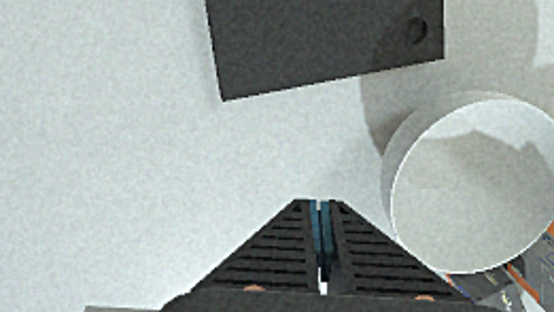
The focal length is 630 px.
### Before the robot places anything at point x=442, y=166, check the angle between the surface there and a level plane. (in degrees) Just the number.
0

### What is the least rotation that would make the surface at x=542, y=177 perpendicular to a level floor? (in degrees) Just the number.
13

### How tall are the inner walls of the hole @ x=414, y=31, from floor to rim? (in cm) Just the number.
0.8

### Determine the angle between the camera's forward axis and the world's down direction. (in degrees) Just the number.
28

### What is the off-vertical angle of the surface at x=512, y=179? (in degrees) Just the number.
30

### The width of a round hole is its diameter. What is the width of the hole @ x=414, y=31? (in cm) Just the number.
1.9

